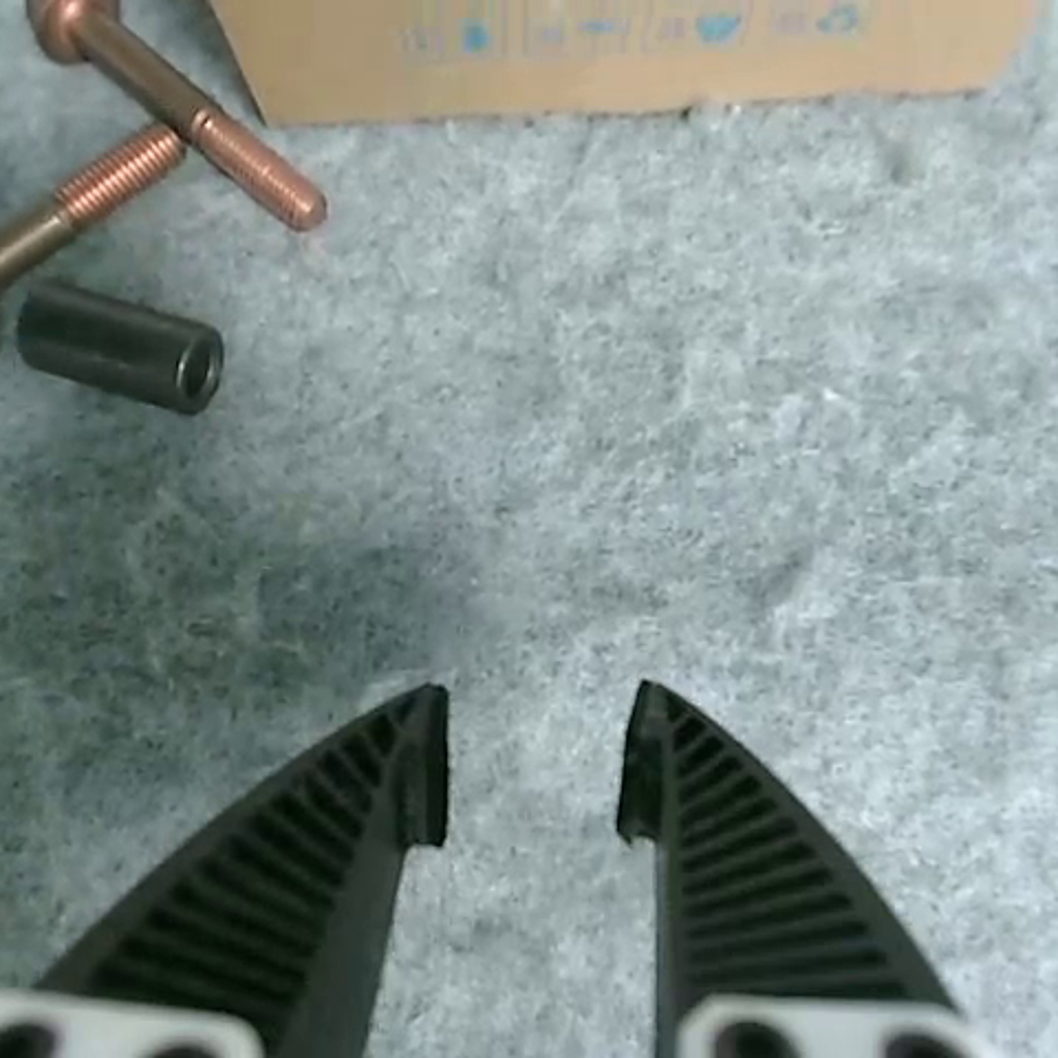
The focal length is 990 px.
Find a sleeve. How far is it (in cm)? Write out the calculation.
Pixel: (122, 344)
Edges: (18, 316), (221, 377)
Apparent span = sqrt((221 - 18)**2 + (377 - 316)**2) = 212 px
Actual span ~ 3.9 cm
Depth = focal length * actual span / apparent span = 990 * 3.9 / 212 = 18.2 cm
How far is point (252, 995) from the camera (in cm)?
8.1
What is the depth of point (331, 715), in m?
0.183
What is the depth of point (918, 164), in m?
0.204
